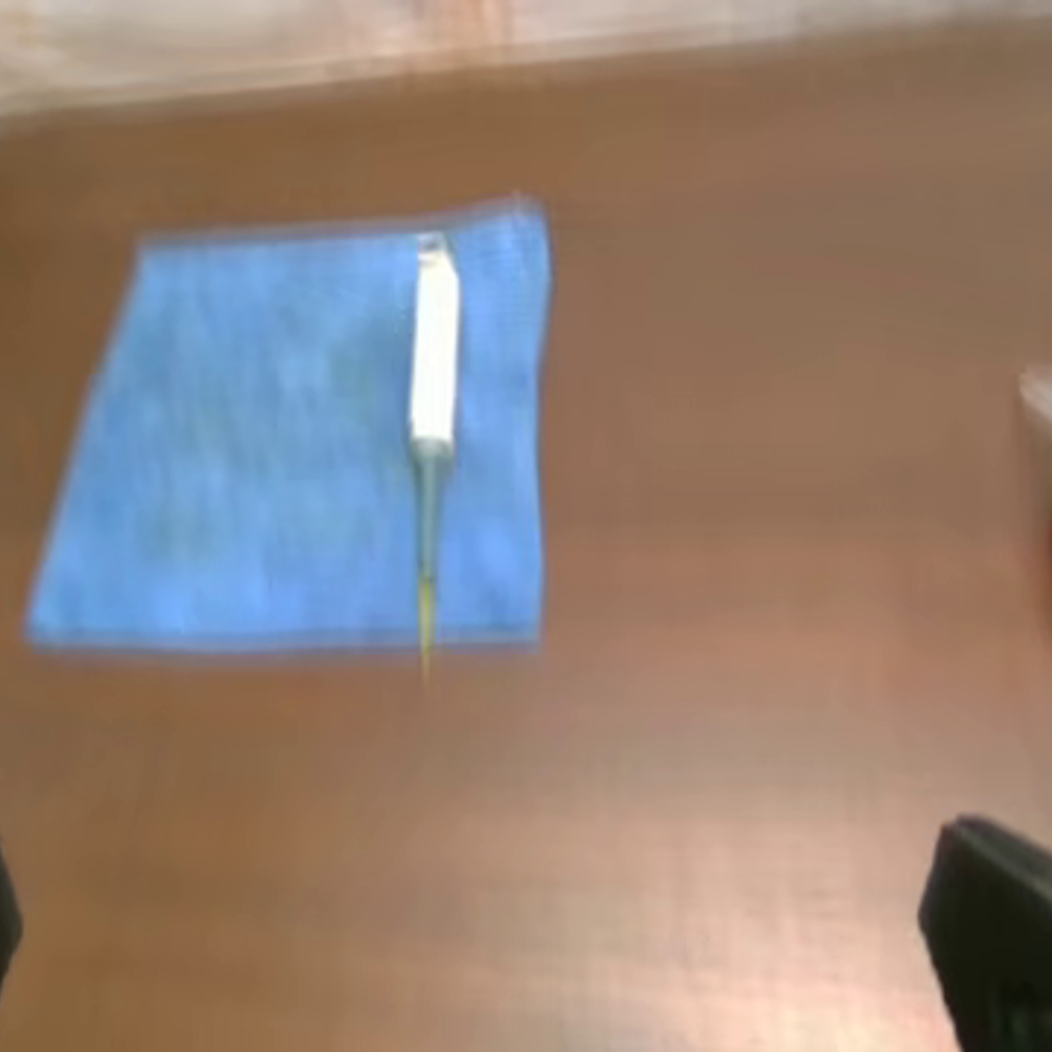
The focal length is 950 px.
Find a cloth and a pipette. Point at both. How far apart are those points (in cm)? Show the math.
Cloth: pixel (232, 439), depth ≈ 57.7 cm
Pipette: pixel (433, 369), depth ≈ 53.4 cm
Gap in the image plane ≈ 12.8 cm
Depth gap = 57.7 − 53.4 = 4.3 cm
Total distance = √(gap in the image plane² + depth gap²) = √(12.8² + 4.3²) = 13.5 cm
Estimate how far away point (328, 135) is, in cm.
71.6
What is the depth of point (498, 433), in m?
0.550
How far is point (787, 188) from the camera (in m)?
0.614
